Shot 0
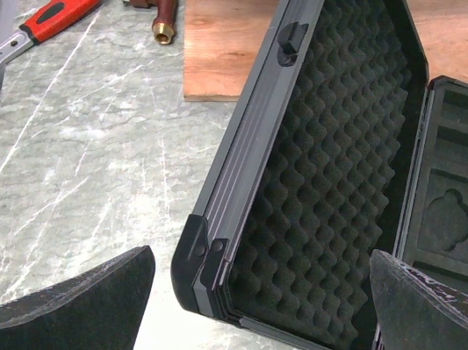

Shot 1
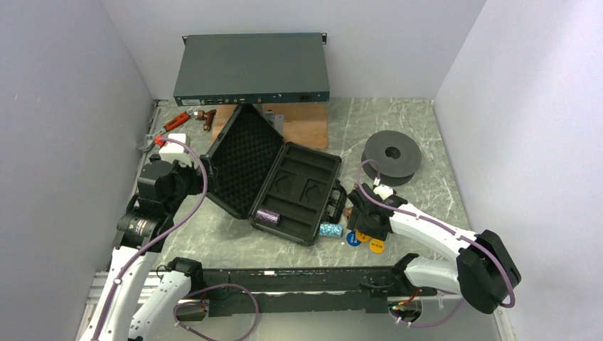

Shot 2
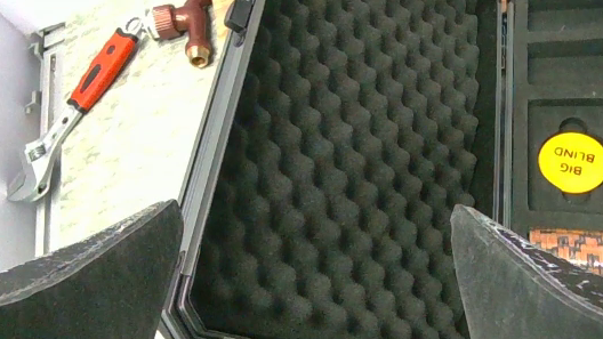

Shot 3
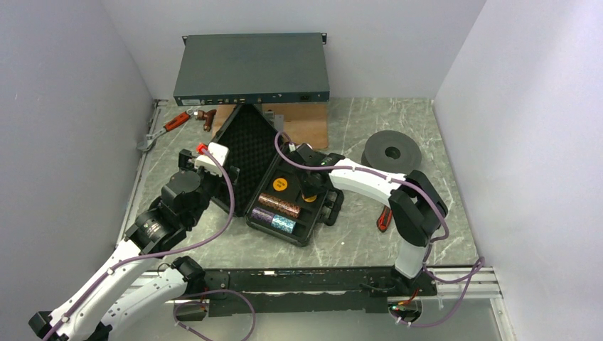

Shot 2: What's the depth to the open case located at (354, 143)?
The open case located at (354, 143) sits about 30 cm away.
